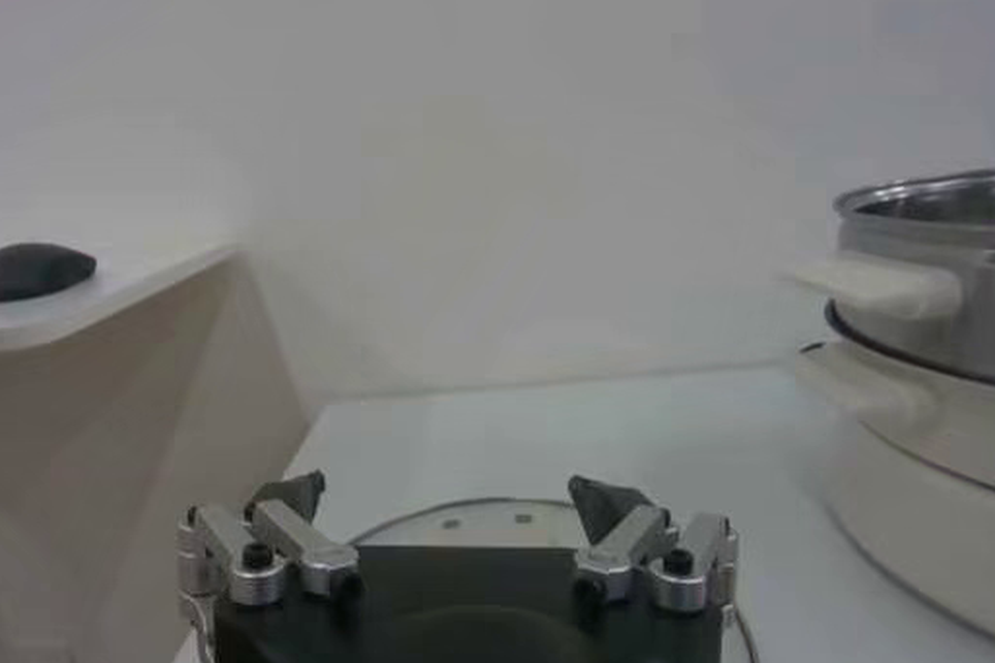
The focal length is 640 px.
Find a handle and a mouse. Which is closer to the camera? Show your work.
Handle: at (898, 289), depth ≈ 30.8 cm
Mouse: at (32, 268), depth ≈ 49.9 cm
Compare the depths: 30.8 < 49.9
Closer: handle
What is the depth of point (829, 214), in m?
0.680
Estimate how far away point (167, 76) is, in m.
0.667
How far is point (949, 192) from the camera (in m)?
0.441
